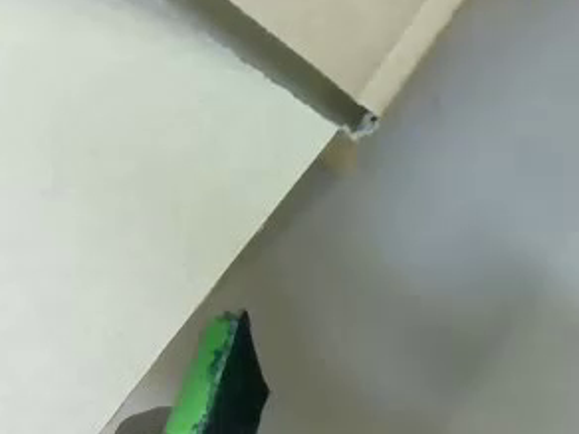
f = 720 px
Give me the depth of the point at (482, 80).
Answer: Approx. 25.4 cm.
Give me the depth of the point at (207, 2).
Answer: Approx. 15.2 cm.
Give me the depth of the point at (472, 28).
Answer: Approx. 25.5 cm.
